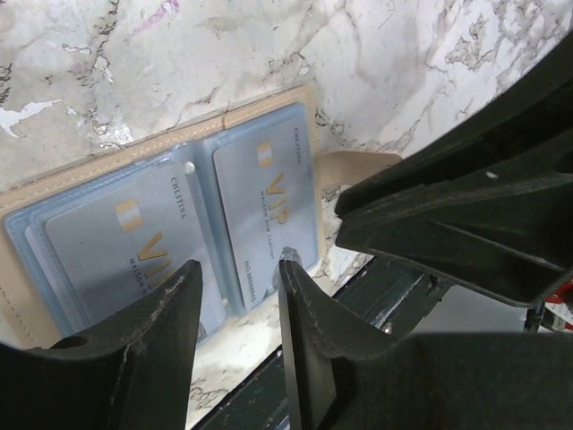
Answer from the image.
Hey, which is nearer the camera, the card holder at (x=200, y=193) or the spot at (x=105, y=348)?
spot at (x=105, y=348)

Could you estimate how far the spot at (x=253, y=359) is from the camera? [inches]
8.9

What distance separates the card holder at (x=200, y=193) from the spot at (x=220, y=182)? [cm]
1.1

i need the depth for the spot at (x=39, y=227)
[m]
0.124

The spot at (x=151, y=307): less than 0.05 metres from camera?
No

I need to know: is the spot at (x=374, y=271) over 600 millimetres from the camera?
No

